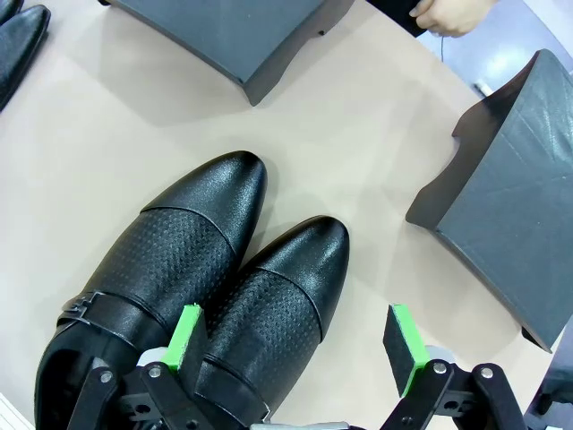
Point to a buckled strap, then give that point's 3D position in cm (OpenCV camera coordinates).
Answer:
(85, 309), at (-12.1, 5.3, 16.3)

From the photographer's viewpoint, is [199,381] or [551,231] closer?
[199,381]

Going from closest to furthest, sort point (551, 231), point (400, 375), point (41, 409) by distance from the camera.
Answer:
point (400, 375) < point (41, 409) < point (551, 231)

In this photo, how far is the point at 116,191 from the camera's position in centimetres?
24.5

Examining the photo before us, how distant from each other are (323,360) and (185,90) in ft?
0.868

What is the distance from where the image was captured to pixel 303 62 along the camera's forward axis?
291 millimetres

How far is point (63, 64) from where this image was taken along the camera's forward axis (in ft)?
0.820

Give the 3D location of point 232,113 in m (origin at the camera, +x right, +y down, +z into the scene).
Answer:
(-0.048, -0.095, 0.271)

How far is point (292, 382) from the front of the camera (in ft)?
0.681

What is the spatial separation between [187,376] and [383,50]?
1.145 ft

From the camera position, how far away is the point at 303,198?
270 mm

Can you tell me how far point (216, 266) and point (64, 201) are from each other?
158 millimetres

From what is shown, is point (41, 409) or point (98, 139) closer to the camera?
point (41, 409)

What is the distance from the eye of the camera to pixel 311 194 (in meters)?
0.272

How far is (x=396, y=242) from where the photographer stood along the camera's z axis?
0.279m

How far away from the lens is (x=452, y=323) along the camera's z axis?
0.910ft

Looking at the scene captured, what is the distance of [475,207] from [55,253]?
0.349 meters

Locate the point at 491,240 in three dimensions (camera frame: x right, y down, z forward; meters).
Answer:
(0.164, 0.015, 0.224)
